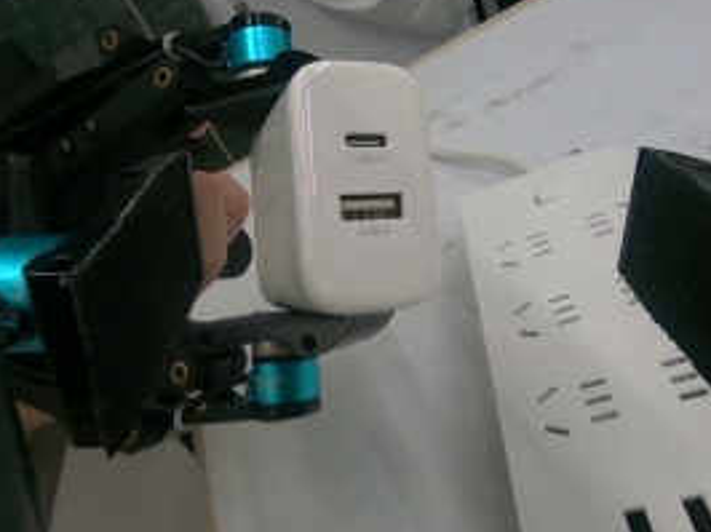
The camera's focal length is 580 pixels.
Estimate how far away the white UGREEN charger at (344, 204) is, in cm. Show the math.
Actual size: about 4.6 cm
Opposite edges: (335, 61), (352, 315)
Size in the image = sqrt((352 - 335)^2 + (315 - 61)^2) = 255 px
Distance = focal length * actual size / size in the image = 580 * 4.6 / 255 = 10.5 cm
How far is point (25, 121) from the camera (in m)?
0.159
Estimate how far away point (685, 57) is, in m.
0.394
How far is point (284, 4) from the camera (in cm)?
175.6
